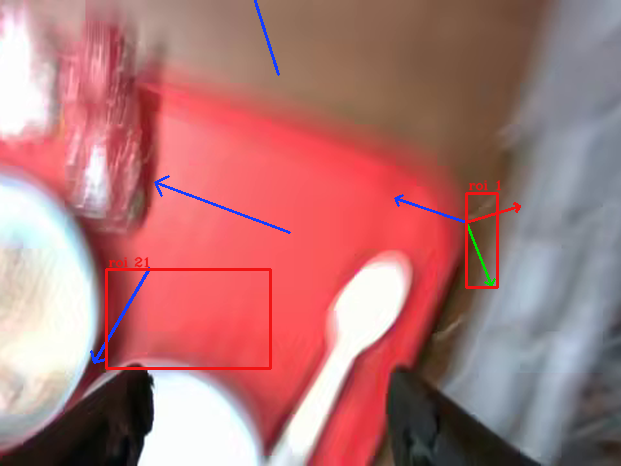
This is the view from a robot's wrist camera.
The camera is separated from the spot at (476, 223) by eleven inches.
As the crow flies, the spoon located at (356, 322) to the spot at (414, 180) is four inches.
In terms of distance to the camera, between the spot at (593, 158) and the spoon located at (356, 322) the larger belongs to the spoon located at (356, 322).
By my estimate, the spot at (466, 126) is eleven inches from the camera.
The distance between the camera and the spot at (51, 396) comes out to eleven inches.
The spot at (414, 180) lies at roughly ten inches from the camera.
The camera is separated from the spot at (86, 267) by ten inches.
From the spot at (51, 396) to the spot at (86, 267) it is four inches.
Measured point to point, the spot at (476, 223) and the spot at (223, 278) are six inches apart.
